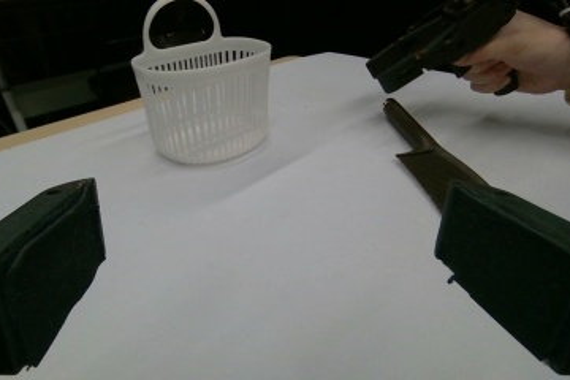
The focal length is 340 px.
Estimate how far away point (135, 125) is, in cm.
42.7
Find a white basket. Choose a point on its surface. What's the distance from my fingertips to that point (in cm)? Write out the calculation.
Where the fingertips would meet: at (276, 209), depth ~ 11.2 cm
White basket: at (201, 79), depth ~ 28.8 cm
Forward = object depth - fingertip depth = 28.8 - 11.2 = 17.6 cm
Right of the fingertips ~ -4.6 cm
Down from the fingertips ~ -9.9 cm
Straight-line distance = sqrt(forward**2 + right**2 + down**2) = sqrt(17.6**2 + (-4.6)**2 + (-9.9)**2) = 20.7 cm
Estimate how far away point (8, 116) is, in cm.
154.4
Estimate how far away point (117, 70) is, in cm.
158.6
